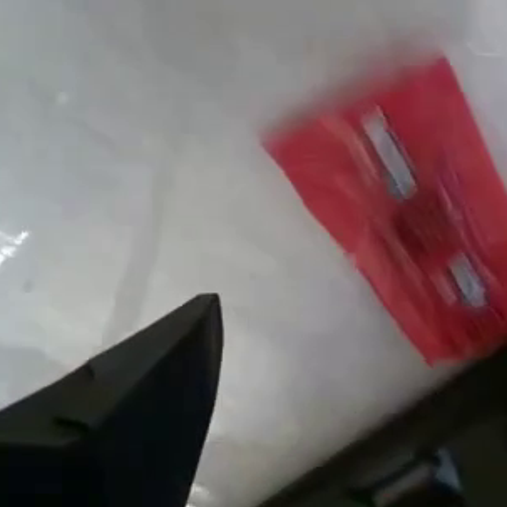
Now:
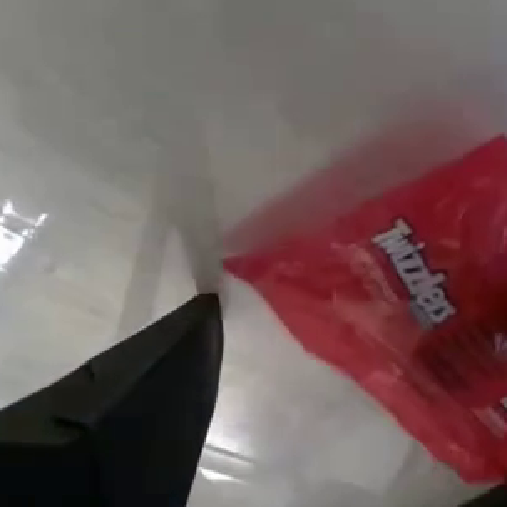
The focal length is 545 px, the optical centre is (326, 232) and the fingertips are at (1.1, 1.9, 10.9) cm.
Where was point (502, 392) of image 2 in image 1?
[454, 266]
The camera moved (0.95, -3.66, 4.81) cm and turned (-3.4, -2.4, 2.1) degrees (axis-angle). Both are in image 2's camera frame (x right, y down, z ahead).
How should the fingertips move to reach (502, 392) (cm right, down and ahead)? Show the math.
Match in image 1: (454, 266)
Lens distortion: small
Corrected for the turn = (454, 266) rotated by (3.4, 2.4, -2.1) degrees = (479, 229)
Disparity in y = 229 − 392 = -163 px
Pixels from centre = 229 − 232 = -3 px
Depth = (focal length × move down − pixels from centre × move ahead) ÷ disparity = (545 × (-3.66) − (-3) × 4.81) ÷ (-163) = (-1994.7 − (-14.43)) ÷ (-163) = -1980.27 ÷ (-163) = 12.1 cm
Right of the camera = (x − centre x) × depth ÷ focal length = (502 − 326) × 12.1 ÷ 545 = 3.9 cm
Down from the camera = (y − centre y) × depth ÷ focal length = (392 − 232) × 12.1 ÷ 545 = 3.6 cm
From the fingertips = (right, down, depth) − fingertips = (3.9, 3.6, 12.1) − (1.1, 1.9, 10.9) = (2.8, 1.7, 1.2) cm
Between the fingers? no
